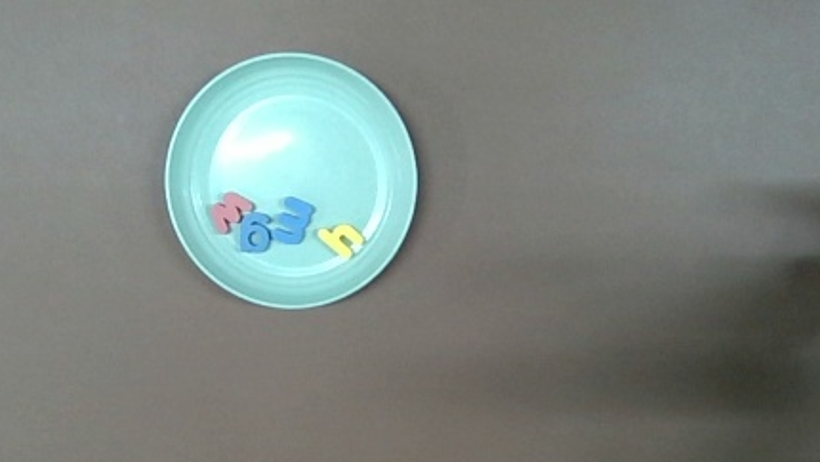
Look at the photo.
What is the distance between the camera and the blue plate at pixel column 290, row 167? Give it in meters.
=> 0.601
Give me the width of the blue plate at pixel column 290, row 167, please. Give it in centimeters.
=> 19.8
